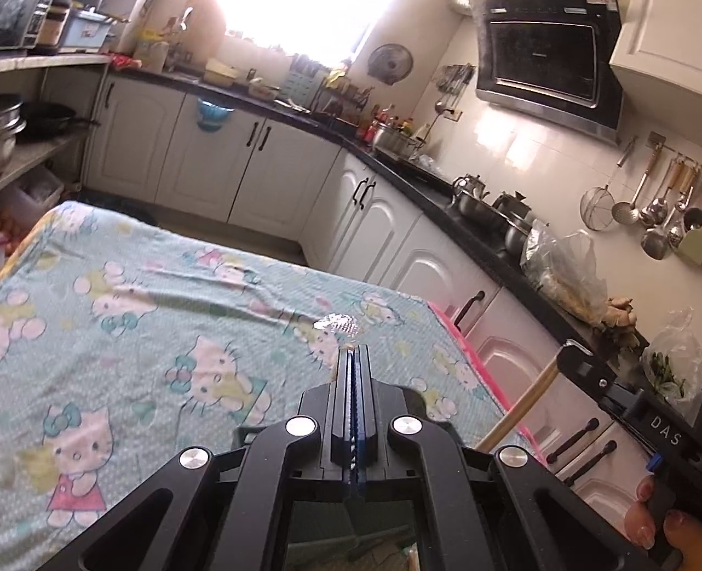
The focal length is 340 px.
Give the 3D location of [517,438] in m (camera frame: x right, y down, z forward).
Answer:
(0.270, 0.247, 0.458)

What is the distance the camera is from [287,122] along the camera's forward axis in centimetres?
145.7

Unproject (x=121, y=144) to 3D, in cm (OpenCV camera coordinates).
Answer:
(-108.3, -66.1, 122.2)

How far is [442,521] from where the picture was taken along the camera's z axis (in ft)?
0.163

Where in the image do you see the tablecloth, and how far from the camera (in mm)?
(128, 288), 359 mm

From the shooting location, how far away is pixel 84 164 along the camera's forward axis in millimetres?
1151

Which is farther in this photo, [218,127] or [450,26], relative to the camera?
[450,26]

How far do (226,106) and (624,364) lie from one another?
5.668ft

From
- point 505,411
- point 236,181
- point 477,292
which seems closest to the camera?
point 505,411

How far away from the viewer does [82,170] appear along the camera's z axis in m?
1.163

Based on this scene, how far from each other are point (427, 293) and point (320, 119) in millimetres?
1388

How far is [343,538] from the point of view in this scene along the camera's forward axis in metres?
0.149

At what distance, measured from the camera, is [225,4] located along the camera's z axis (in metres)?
1.399

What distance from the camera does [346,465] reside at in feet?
0.240

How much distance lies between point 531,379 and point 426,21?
90.84 inches

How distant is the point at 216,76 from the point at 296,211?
897 mm

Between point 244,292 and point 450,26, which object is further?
point 450,26

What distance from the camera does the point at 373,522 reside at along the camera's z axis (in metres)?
0.175
